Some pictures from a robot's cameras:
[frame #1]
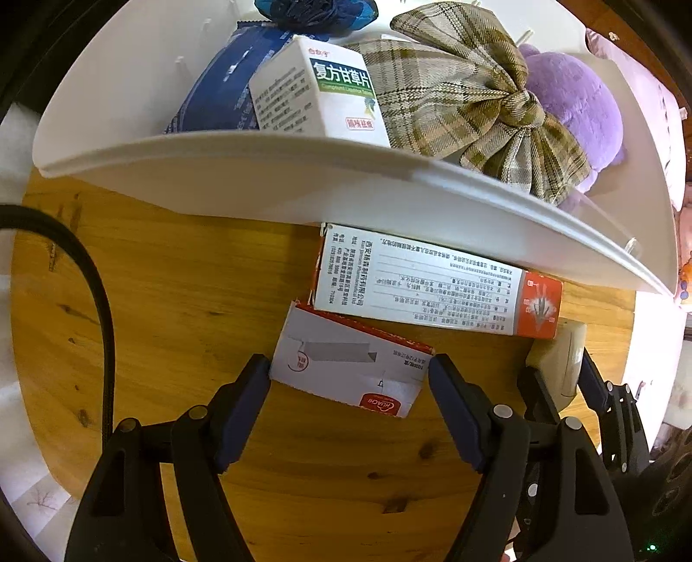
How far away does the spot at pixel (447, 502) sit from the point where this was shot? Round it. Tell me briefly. 14 cm.
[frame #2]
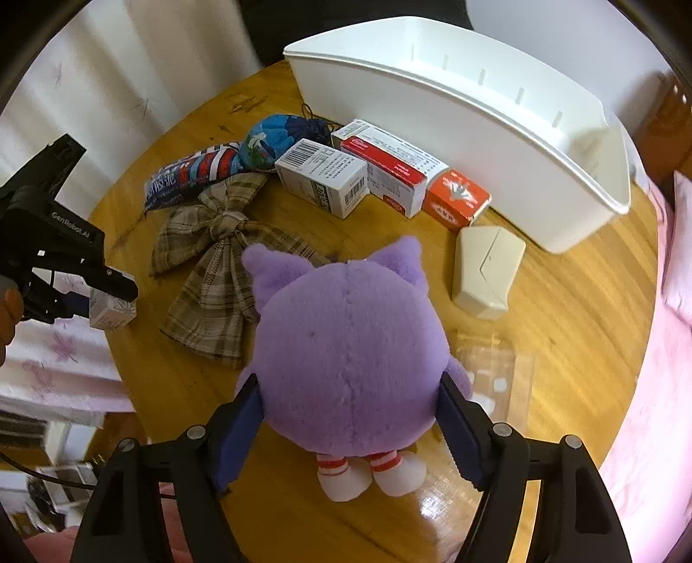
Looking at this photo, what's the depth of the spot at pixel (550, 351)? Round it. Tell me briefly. It's about 14 cm away.
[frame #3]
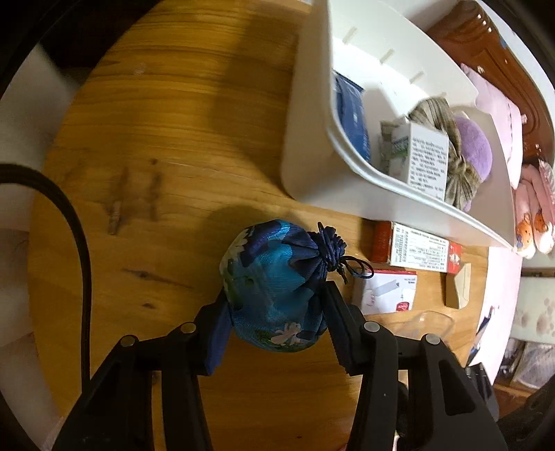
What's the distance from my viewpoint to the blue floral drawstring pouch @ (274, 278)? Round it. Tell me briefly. Estimated at 10 cm.
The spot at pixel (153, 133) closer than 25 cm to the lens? Yes.
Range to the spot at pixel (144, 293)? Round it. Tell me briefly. Roughly 12 cm.
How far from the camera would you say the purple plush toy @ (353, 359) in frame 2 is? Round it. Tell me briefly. It's 9 cm away.
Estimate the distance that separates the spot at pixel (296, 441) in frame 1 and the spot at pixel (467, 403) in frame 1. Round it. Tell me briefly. Roughly 10 cm in a straight line.
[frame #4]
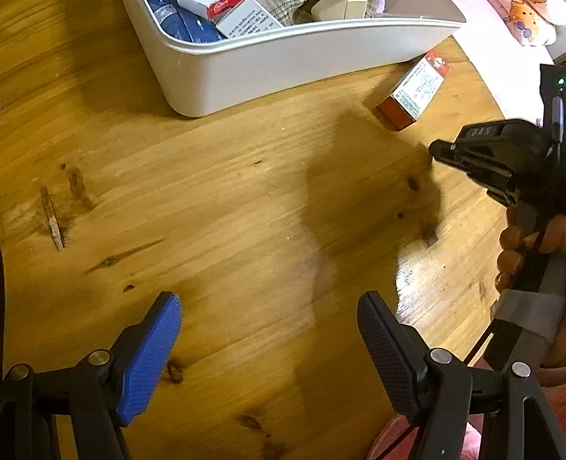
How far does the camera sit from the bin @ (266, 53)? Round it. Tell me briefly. Roughly 15 cm.
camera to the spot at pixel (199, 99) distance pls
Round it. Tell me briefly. It's about 17 cm away.
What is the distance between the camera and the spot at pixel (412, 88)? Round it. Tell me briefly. That's 25 cm.
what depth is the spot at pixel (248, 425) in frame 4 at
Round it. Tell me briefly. About 18 cm.
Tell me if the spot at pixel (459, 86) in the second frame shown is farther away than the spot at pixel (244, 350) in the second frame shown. Yes.
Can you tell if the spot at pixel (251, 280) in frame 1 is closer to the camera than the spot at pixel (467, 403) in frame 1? No.
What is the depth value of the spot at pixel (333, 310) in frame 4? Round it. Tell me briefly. 21 cm from the camera.
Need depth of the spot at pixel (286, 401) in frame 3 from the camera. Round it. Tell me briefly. Roughly 14 cm from the viewpoint.
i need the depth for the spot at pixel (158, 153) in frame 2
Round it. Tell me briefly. The depth is 25 cm.
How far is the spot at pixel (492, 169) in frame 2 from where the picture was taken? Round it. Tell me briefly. That's 14 cm.
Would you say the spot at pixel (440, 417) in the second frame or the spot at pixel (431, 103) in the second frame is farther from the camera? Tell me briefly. It's the spot at pixel (431, 103) in the second frame.
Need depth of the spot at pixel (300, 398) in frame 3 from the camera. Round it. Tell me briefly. Looks like 15 cm.
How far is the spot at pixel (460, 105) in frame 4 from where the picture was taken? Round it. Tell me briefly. It's roughly 30 cm from the lens.
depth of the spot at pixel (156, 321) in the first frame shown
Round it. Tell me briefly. Roughly 12 cm from the viewpoint.
